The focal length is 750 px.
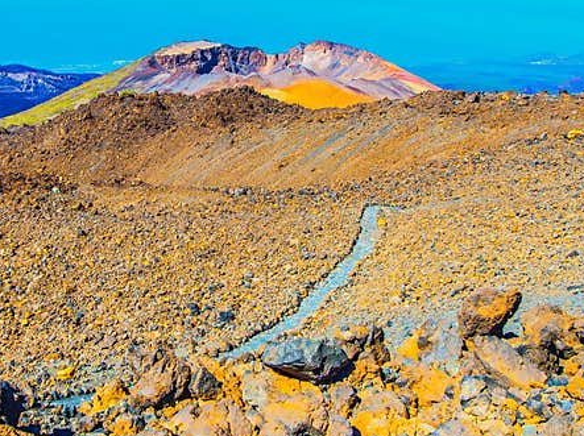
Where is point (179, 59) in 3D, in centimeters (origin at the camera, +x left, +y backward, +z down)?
(1016, -6755, -1428)

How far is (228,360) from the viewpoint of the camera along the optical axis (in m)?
10.4

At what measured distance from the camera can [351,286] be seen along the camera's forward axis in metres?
13.2

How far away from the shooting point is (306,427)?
25.2 ft

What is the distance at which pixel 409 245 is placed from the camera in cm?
1518

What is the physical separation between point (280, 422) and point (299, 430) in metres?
0.22

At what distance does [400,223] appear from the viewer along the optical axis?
17.1m

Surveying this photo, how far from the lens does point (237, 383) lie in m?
9.19

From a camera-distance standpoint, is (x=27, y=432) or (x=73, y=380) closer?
(x=27, y=432)

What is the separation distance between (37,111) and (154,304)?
49562mm

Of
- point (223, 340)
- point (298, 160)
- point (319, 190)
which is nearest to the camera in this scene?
point (223, 340)

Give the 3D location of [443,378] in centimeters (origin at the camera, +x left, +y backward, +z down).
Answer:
(-174, -888, 187)

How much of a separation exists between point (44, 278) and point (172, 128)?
20.6 meters

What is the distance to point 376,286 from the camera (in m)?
13.0

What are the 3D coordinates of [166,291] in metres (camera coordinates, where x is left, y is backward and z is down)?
(2.11, -12.40, 1.24)

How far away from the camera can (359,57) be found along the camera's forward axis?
230 feet

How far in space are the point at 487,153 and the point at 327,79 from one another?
3921 cm

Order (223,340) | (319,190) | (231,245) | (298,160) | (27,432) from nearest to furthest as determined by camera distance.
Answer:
(27,432) → (223,340) → (231,245) → (319,190) → (298,160)

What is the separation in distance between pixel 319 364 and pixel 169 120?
83.2ft

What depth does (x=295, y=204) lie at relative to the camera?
18661mm

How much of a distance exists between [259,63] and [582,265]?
191ft

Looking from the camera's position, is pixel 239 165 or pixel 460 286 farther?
pixel 239 165

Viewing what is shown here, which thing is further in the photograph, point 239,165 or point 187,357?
point 239,165
